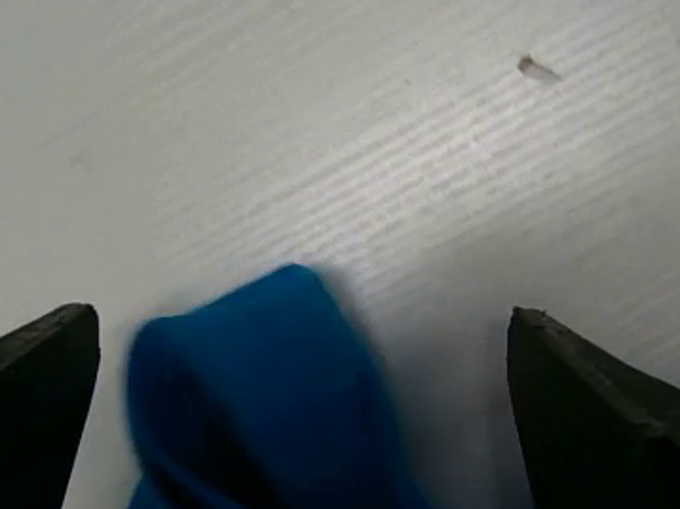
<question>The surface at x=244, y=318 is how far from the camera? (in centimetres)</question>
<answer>15.7 cm</answer>
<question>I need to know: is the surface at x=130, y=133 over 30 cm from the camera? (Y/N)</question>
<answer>N</answer>
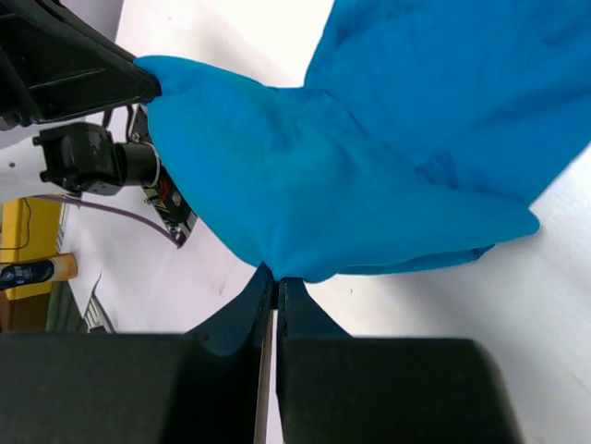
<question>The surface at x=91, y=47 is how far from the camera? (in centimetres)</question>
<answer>22.6 cm</answer>
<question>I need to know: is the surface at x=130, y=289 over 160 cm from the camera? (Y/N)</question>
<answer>N</answer>
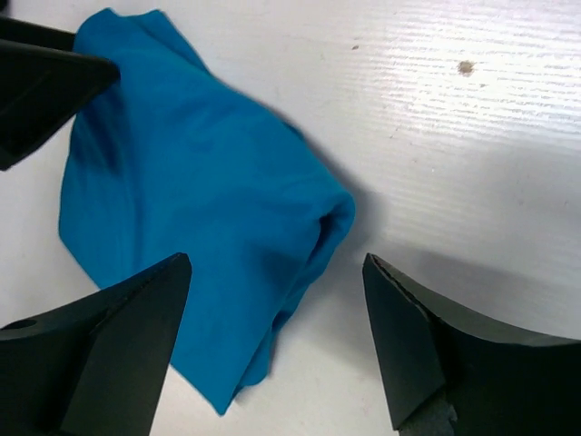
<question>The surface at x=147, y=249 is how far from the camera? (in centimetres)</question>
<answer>26.7 cm</answer>
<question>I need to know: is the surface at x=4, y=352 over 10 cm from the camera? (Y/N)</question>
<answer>N</answer>
